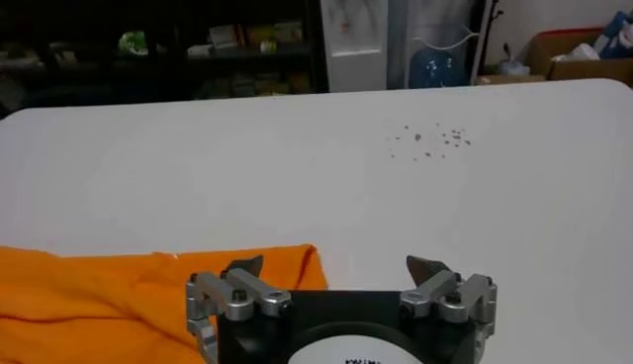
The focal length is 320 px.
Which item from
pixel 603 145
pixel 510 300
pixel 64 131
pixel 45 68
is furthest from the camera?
pixel 45 68

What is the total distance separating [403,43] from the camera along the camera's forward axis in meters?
1.675

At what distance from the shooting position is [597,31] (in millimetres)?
1704

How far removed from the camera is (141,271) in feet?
1.154

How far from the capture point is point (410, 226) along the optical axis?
0.364m

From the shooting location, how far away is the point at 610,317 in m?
0.270

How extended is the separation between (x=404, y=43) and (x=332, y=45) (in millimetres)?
394

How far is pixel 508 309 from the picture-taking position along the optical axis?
0.933 ft

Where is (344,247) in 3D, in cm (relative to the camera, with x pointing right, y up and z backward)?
(2.7, -7.0, -35.3)

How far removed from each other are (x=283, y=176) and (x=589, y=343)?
0.358 m

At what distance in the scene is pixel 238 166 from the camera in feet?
1.574

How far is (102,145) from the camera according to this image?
570 millimetres

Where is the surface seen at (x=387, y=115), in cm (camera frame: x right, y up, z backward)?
(11.1, 11.2, -53.5)

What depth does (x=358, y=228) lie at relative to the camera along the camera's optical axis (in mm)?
370

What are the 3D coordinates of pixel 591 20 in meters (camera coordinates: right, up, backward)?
(1.454, 0.871, -1.722)

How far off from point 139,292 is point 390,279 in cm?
25.5

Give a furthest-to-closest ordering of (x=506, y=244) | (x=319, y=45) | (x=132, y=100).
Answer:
(x=319, y=45) → (x=132, y=100) → (x=506, y=244)

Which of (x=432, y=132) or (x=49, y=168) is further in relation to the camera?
(x=49, y=168)

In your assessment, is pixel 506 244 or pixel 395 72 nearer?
pixel 506 244

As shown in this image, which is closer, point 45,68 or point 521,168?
point 521,168

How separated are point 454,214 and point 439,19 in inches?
69.11

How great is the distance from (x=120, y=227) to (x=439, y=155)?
43.5 centimetres

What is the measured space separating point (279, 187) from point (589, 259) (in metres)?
0.346
